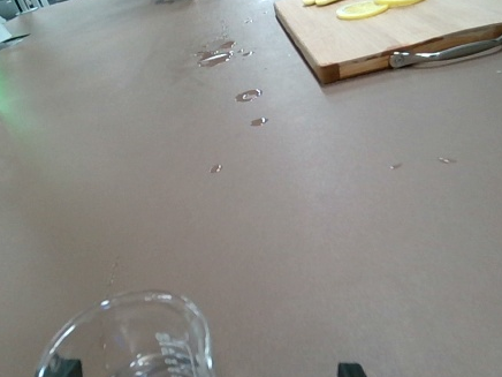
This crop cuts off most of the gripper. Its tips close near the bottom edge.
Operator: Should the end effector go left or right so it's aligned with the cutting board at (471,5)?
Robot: Confirmed: right.
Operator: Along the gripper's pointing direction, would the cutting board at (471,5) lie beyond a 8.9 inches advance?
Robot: yes
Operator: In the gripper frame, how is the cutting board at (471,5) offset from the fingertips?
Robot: Go 9.4 inches to the right, 8.9 inches up and 11.6 inches forward.
